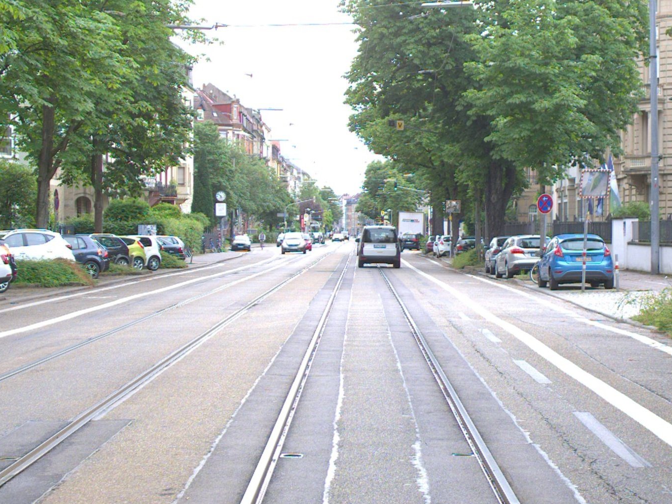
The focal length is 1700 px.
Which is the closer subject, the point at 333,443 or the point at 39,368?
the point at 333,443

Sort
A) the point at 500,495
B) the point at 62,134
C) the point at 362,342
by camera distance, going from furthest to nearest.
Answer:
the point at 62,134 → the point at 362,342 → the point at 500,495

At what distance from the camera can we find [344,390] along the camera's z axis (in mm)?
16433

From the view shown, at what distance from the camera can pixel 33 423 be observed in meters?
13.6

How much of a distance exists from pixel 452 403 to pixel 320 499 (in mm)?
5463

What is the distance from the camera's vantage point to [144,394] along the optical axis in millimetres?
15890

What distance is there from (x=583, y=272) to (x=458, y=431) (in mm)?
31550

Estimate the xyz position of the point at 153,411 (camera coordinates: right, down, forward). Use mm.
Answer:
(-1551, 1346, 14444)

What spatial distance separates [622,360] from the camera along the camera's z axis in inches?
808

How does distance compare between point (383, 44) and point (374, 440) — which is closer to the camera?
point (374, 440)

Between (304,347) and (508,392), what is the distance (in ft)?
21.3

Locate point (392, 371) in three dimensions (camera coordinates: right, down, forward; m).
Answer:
(0.61, 1.29, 18.42)

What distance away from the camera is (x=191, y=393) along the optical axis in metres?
15.8

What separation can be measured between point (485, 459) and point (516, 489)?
1504 mm

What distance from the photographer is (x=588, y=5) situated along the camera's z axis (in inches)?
2568

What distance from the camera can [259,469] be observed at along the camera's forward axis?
11.0m

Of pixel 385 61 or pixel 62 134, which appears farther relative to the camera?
pixel 385 61

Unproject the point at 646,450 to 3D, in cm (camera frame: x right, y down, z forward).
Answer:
(222, 141, 1209)

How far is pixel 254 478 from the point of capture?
10.5m

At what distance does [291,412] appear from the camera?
47.7ft

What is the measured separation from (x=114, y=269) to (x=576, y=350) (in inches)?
1300

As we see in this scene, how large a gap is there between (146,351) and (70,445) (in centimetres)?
920

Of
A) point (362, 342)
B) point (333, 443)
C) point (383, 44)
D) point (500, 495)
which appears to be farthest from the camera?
point (383, 44)
